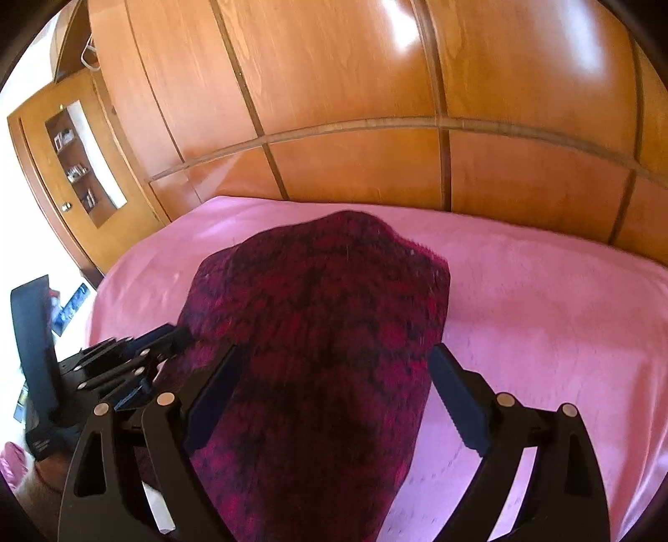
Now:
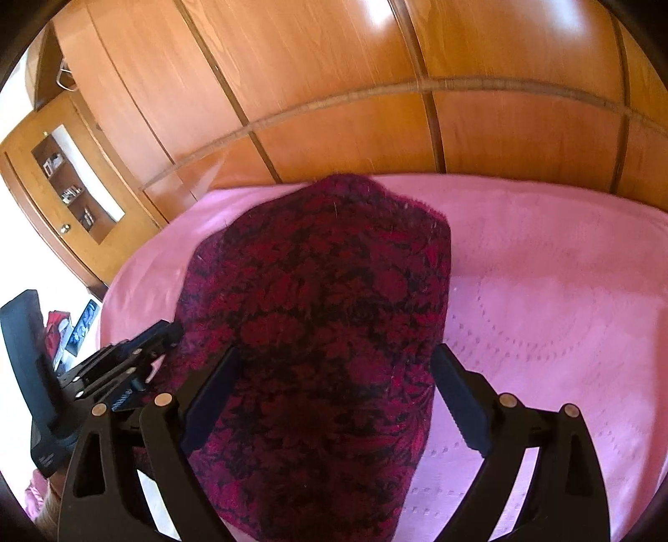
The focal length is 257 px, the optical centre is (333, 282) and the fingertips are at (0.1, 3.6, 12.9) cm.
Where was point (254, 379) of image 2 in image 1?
[259, 410]
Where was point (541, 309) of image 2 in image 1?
[526, 359]
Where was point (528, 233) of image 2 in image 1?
[523, 282]
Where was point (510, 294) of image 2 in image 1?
[499, 342]
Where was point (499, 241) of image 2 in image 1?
[494, 289]
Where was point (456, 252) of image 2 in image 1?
[453, 297]
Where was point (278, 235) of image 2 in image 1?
[289, 269]
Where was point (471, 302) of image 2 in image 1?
[461, 347]
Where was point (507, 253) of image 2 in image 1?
[501, 301]
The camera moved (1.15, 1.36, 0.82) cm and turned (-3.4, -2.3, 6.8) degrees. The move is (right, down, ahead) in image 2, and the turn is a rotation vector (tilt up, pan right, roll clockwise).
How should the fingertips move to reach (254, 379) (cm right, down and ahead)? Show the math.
In image 1: (259, 410)
Lens distortion: large, but it has little effect on this depth
Corrected for the turn = (259, 410) rotated by (3.4, 2.3, -6.8) degrees = (286, 397)
Shift in x = 286 - 254 = 32 px
Pixels from centre = 286 - 333 = -47 px
Depth = (focal length · move right - pixels from centre · move ahead) / shift = (257 · 1.15 - (-47) · 0.82) / 32 = (295.55 - (-38.54)) / 32 = 334.09 / 32 = 10.4 cm
Right of the camera ≈ -3.5 cm
Down from the camera ≈ 4.3 cm
Offset = (right, down, depth) - fingertips = (-3.5, 4.3, 10.4) - (0.1, 3.6, 12.9) = (-3.6, 0.7, -2.5) cm
Would closing now pinch that exact spot? maybe
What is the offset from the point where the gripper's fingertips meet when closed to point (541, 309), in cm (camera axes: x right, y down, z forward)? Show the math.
In image 1: (526, 359)
Lens distortion: too large to triangulate
Depth ≈ 15.1 cm
Right of the camera ≈ 16.2 cm
Down from the camera ≈ 2.1 cm
Offset = (right, down, depth) - fingertips = (16.2, 2.1, 15.1) - (0.1, 3.6, 12.9) = (16.1, -1.5, 2.2) cm
Would closing now pinch that exact spot? no
